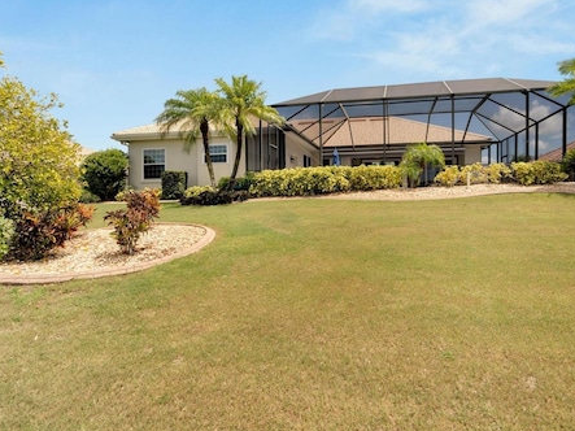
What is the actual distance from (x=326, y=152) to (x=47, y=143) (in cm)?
2005

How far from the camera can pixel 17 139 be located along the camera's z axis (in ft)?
24.5

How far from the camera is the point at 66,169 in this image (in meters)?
8.40

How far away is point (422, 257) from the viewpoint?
601 cm

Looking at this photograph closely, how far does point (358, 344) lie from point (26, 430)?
9.19ft

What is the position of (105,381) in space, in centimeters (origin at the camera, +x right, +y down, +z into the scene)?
(-163, 150, 358)

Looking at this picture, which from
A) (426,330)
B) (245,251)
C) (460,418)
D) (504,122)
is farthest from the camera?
(504,122)

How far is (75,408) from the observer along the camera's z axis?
3.28 m

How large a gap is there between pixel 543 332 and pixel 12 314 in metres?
6.41

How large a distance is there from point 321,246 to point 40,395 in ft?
15.5

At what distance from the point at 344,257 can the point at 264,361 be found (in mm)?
3125

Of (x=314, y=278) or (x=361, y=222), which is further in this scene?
(x=361, y=222)

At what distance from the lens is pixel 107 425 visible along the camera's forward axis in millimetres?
3043

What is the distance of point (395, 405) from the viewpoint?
2828mm

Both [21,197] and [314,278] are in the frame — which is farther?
[21,197]

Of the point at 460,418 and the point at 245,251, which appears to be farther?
the point at 245,251

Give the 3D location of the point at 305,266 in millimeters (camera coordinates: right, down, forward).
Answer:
(343, 854, 6043)

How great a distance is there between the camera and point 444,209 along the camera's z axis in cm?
1005

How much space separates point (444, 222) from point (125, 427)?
24.9 ft

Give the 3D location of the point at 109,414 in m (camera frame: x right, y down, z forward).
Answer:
(-1.40, 1.59, 3.15)

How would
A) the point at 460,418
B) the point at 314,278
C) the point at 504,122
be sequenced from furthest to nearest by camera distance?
the point at 504,122 > the point at 314,278 > the point at 460,418

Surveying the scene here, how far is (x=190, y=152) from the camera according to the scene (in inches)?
772

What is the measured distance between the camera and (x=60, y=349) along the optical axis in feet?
13.8
